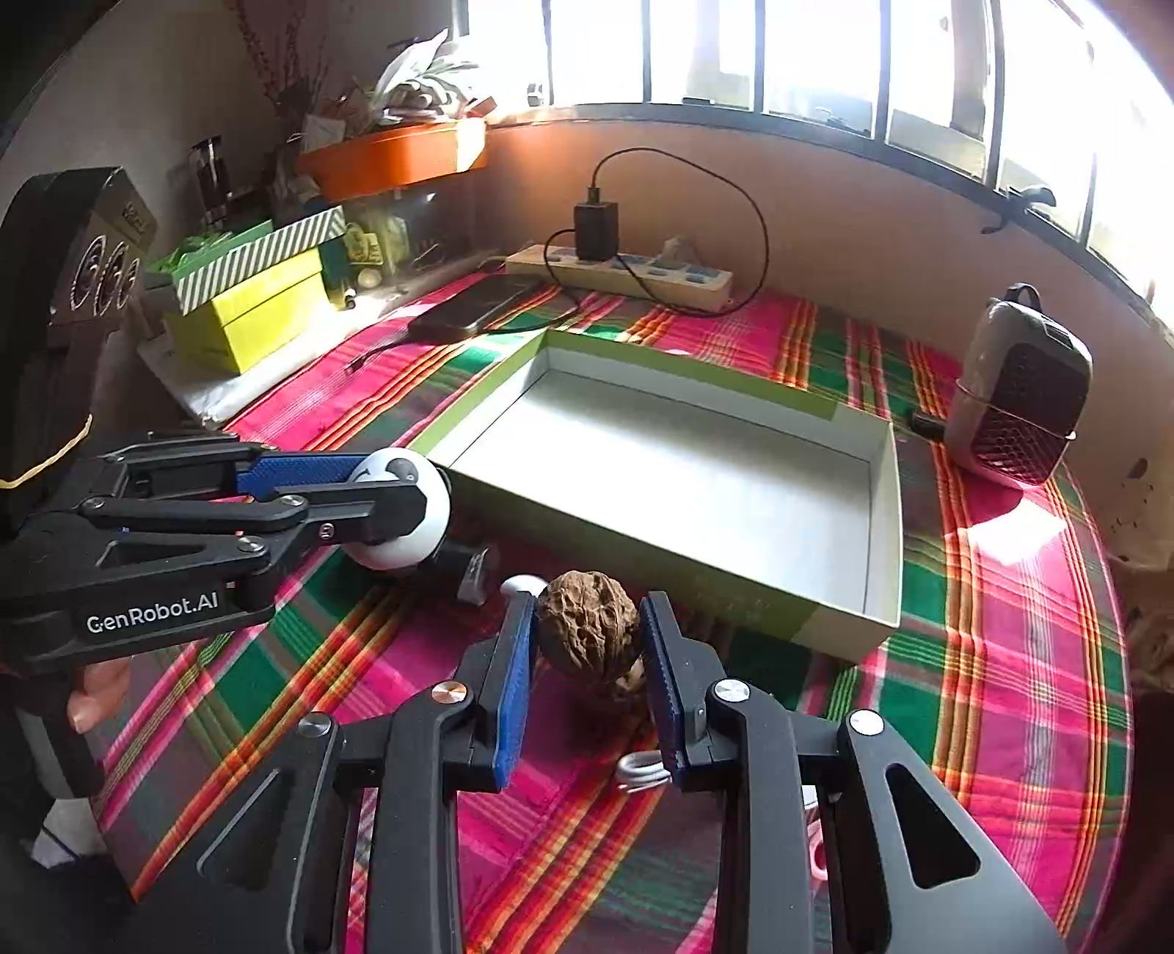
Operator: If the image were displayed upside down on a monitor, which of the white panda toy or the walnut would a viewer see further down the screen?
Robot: the white panda toy
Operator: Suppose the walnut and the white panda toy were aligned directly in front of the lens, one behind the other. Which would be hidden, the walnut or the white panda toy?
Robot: the white panda toy
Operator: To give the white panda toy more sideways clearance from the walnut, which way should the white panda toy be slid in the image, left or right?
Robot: left
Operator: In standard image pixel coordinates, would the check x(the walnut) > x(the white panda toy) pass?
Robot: yes
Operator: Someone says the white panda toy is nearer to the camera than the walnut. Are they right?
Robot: no
